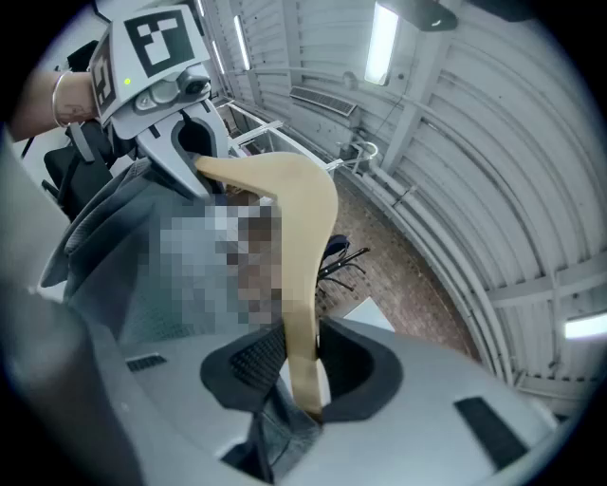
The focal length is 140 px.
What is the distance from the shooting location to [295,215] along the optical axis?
101 mm

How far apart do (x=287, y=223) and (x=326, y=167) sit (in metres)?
0.995

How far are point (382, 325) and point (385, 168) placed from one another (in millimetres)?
1500

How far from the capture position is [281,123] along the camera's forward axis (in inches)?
51.23

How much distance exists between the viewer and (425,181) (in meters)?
1.200

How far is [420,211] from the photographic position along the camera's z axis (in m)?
1.079

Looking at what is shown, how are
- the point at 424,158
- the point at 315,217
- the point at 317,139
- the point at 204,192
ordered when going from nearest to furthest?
the point at 315,217, the point at 204,192, the point at 424,158, the point at 317,139

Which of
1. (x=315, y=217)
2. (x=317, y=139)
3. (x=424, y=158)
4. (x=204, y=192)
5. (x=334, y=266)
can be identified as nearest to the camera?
(x=315, y=217)

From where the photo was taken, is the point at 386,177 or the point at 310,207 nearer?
the point at 310,207

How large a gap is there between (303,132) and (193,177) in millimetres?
2443

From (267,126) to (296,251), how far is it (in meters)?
1.776

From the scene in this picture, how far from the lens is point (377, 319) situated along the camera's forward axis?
2.083 feet

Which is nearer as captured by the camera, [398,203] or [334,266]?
[334,266]

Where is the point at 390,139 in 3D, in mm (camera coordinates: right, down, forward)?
(953, -1151, 1252)

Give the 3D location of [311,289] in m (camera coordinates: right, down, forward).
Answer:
(0.005, 0.033, 0.095)

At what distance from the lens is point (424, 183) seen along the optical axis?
122.2cm

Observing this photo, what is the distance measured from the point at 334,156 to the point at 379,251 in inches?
53.78

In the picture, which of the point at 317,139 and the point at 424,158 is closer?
the point at 424,158

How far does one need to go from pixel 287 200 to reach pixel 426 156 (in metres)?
1.739

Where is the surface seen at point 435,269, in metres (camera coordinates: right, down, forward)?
(1.458, 0.298, 1.252)

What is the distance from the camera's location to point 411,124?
864 mm

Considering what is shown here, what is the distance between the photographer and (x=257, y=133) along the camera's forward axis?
1.262m

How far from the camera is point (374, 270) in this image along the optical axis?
4.379 ft
